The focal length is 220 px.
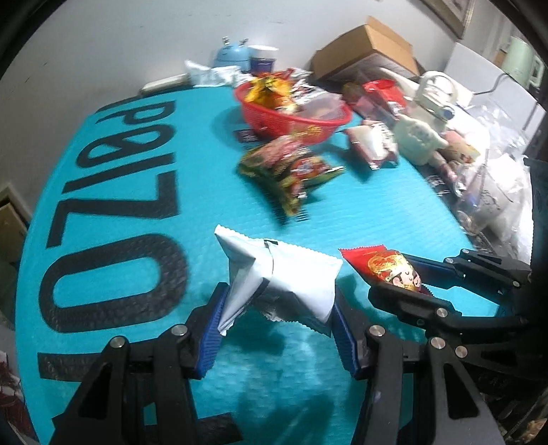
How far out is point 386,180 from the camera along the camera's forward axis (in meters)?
0.29

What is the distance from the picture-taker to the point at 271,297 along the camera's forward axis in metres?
0.10

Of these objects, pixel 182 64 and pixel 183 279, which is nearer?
pixel 183 279

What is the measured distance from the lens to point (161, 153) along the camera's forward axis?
0.25 meters

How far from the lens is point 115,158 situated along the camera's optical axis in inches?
9.32

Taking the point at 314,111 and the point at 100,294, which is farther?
the point at 314,111

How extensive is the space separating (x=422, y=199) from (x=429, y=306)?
247mm

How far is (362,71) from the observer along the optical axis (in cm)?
45.8

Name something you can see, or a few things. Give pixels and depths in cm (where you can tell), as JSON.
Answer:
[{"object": "teal mat", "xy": [134, 190], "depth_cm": 20.8}, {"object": "green-red snack bag", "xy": [286, 169], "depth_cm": 20.1}, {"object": "white snack packet", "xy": [284, 272], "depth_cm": 9.3}, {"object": "red basket", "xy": [295, 120], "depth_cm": 23.7}, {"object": "cardboard box", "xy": [365, 53]}, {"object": "cream plush toy", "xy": [418, 141], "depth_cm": 29.9}]

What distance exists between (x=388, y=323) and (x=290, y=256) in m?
0.13

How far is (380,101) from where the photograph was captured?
16.11 inches

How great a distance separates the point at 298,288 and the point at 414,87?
515 millimetres

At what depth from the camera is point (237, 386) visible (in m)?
0.12

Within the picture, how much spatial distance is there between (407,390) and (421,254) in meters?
0.16

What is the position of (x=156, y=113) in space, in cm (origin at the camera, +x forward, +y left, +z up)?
(32.0, 21.3, 20.1)

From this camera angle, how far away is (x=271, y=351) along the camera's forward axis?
0.454 ft

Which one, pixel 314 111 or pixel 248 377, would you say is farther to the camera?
pixel 314 111

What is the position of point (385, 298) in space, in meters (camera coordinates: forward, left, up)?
(0.111, -0.066, -0.044)
